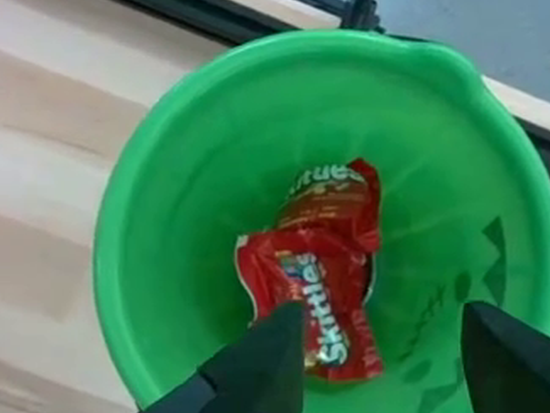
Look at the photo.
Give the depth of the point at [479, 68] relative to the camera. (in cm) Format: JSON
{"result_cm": 121}
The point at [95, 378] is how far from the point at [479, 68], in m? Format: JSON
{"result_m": 1.14}
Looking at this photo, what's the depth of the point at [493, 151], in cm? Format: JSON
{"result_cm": 21}
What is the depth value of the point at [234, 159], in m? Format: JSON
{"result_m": 0.26}
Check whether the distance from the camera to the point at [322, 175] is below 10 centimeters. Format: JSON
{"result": false}
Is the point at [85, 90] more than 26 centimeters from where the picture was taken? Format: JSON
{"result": true}
